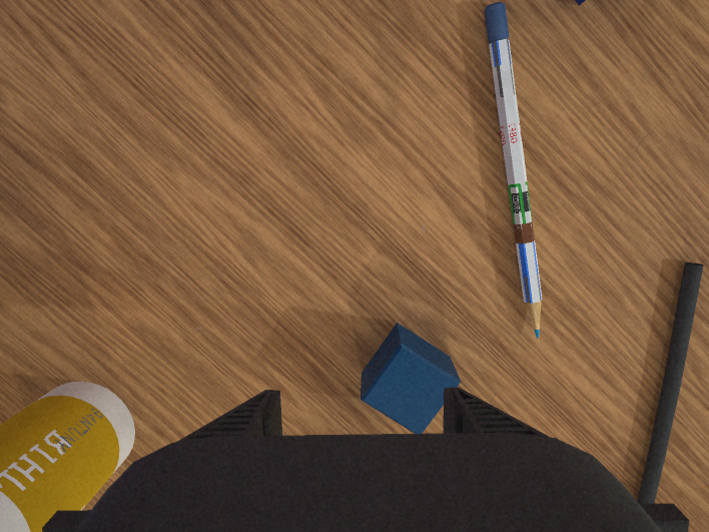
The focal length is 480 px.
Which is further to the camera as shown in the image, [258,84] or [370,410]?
[370,410]

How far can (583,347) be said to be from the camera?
21.9 centimetres

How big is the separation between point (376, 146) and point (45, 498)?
183 millimetres

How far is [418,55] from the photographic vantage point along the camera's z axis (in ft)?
0.648

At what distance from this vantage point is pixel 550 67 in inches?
7.75

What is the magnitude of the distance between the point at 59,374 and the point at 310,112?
0.562 ft

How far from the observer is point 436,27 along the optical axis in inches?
7.69

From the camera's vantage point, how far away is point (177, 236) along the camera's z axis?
0.706ft

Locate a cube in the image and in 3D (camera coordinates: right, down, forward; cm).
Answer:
[408,379], at (2.2, 4.6, 19.3)

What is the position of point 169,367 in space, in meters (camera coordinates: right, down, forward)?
(-0.088, 0.048, 0.227)

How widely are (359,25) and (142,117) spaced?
10.0cm

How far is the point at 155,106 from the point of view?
0.672 feet

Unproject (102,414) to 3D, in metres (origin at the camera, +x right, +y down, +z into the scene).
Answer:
(-0.113, 0.067, 0.216)

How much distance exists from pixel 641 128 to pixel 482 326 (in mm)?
107

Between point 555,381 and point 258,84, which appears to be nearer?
point 258,84

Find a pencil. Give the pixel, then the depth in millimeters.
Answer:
(514,158), 197 millimeters

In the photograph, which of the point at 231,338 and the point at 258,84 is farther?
the point at 231,338

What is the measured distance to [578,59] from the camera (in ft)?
0.643

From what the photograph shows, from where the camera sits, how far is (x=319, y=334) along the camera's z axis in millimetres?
222
